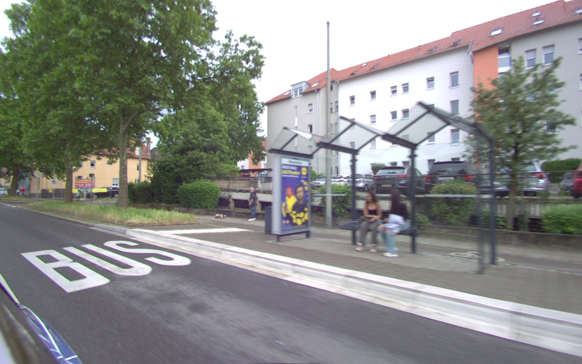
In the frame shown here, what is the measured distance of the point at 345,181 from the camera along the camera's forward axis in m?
13.3

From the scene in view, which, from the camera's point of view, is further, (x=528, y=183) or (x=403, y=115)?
(x=403, y=115)

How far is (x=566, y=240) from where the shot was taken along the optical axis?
791 centimetres

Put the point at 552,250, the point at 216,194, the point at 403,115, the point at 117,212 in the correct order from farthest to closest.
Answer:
the point at 403,115, the point at 216,194, the point at 117,212, the point at 552,250

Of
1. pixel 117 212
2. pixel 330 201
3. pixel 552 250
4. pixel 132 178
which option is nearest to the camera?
pixel 552 250

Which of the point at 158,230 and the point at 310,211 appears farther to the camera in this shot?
the point at 158,230

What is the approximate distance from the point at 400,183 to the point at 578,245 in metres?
6.32

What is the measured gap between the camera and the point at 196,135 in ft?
83.7

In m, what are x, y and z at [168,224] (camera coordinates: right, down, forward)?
(-4.42, 1.58, 11.39)

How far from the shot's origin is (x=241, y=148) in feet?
160

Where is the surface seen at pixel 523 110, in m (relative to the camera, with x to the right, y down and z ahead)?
(7.53, -2.15, 9.58)

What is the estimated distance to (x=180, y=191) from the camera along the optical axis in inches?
820

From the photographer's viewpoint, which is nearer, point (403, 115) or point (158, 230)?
point (158, 230)

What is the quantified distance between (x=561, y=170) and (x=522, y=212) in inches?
63.3

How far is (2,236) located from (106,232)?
313 centimetres

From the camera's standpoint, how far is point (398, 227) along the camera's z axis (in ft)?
20.6

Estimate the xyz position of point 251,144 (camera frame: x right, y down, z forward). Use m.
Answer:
(-4.99, -5.02, 42.81)

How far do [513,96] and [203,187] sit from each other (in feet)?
52.4

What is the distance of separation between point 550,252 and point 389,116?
27076 millimetres

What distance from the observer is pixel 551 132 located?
8898mm

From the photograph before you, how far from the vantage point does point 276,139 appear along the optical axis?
42783 mm

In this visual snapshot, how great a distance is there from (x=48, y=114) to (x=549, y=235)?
1007 inches

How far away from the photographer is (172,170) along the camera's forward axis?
76.1 feet
